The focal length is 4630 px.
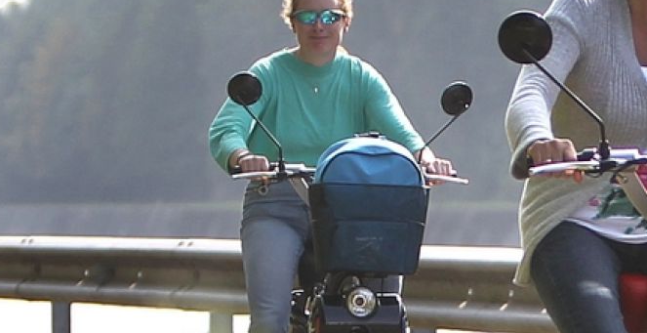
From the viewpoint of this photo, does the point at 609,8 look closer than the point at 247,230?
Yes

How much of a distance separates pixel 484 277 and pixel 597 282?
395 inches

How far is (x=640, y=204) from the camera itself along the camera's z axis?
8.43m

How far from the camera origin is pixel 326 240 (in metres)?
13.4

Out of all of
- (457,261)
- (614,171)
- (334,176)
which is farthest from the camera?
(457,261)

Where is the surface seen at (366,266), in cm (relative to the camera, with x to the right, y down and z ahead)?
(12, 29, 1347)

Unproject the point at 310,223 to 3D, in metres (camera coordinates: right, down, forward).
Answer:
(-0.04, 0.18, 14.44)

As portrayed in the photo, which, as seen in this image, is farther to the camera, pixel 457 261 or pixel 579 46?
pixel 457 261

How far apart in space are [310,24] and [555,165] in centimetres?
677

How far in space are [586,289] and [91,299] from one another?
15429 millimetres

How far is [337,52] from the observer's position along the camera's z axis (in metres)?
15.1

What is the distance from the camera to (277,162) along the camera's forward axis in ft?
46.6

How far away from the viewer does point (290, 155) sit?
14955 mm

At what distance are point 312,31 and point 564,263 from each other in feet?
19.3

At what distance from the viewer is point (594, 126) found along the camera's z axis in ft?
30.9

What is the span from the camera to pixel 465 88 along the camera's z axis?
44.3ft

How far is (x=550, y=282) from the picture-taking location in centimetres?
907

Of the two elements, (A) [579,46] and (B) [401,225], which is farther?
(B) [401,225]

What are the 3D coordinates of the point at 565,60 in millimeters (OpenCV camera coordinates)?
(475, -209, 9107)

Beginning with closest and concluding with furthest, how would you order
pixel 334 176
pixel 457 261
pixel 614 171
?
1. pixel 614 171
2. pixel 334 176
3. pixel 457 261

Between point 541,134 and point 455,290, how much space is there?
35.4 feet

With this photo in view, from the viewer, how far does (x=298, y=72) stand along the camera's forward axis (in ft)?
49.2

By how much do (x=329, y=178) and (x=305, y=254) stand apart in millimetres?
1634
